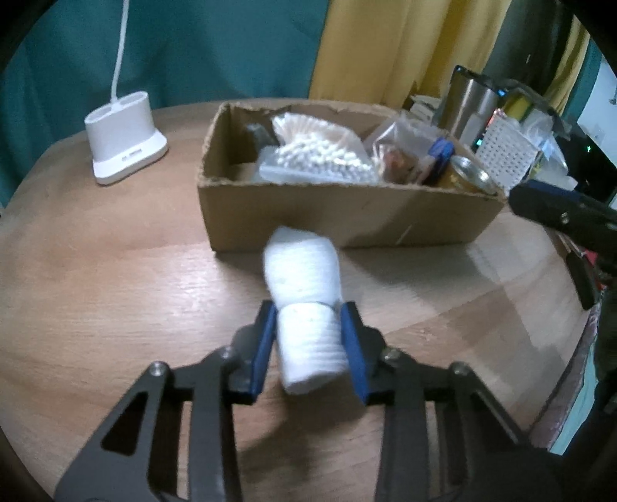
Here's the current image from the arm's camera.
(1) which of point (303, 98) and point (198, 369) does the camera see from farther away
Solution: Point (303, 98).
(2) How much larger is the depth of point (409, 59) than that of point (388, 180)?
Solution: 16.6 cm.
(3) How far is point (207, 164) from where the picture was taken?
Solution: 12.8 cm.
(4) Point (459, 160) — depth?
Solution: 18.2 cm.
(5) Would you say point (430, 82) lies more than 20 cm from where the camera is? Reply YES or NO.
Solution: YES.
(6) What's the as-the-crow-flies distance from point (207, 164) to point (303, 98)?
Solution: 37.5 cm.
